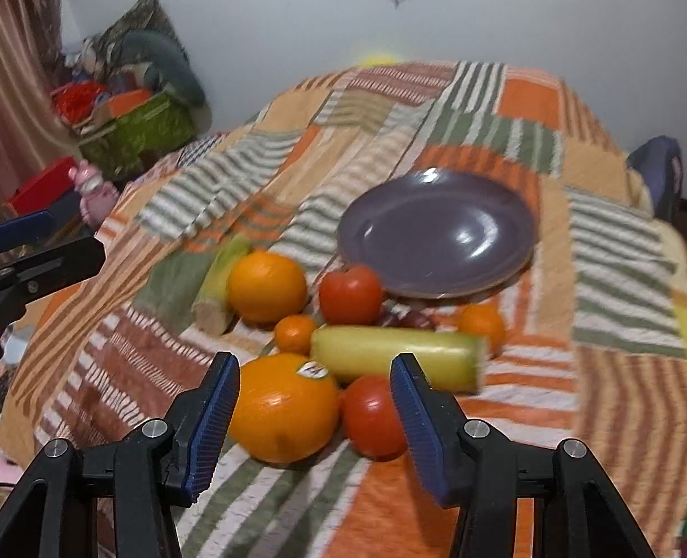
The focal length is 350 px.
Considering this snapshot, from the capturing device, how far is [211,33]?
1212mm

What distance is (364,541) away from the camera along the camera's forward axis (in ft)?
0.442

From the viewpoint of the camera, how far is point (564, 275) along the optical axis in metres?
0.247

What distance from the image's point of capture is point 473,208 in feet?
1.112

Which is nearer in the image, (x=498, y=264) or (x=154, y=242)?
(x=498, y=264)

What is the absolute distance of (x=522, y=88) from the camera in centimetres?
53.0

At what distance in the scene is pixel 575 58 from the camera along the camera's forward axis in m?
0.916

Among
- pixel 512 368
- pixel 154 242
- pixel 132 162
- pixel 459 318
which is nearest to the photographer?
pixel 512 368

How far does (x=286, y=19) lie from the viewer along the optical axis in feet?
3.705

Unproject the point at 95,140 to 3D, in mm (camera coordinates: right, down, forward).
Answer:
(-1127, -646, 1213)

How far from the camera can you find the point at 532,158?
1.368 ft

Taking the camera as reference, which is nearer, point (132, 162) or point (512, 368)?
point (512, 368)

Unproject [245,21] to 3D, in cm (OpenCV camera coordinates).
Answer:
(-39.4, -111.3, 115.7)

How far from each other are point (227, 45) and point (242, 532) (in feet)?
5.556

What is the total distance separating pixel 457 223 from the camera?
1.093 feet

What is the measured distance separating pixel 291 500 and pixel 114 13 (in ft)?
7.058

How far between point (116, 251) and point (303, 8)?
1274 mm

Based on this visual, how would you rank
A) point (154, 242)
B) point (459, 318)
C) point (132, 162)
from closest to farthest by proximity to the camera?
point (459, 318)
point (154, 242)
point (132, 162)

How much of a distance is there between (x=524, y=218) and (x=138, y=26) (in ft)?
5.801

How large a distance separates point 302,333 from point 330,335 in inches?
0.90

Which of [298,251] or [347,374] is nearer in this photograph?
[347,374]

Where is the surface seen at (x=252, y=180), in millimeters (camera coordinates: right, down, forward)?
(-130, -143, 478)

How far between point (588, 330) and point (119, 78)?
1.786 metres
